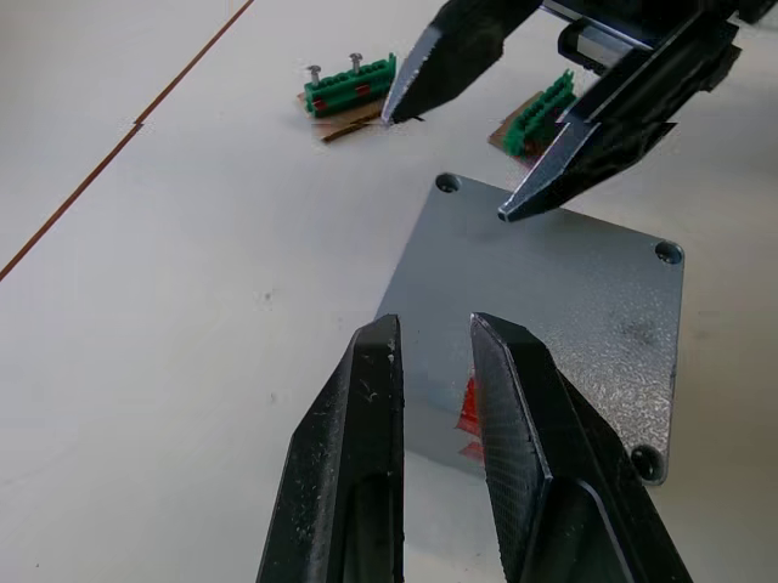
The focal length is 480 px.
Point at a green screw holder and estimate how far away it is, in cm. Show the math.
Location: (347, 90)
Endpoints: (346, 70), (358, 104)
Apparent span = √((358 − 346)² + (104 − 70)²) = 36 px
Physical span ≈ 1.6 cm
Depth = focal length × physical span / apparent span = 480 × 1.6 / 36 = 21.3 cm
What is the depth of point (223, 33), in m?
0.265
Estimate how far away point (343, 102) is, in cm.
22.8
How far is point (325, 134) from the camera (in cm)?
22.7
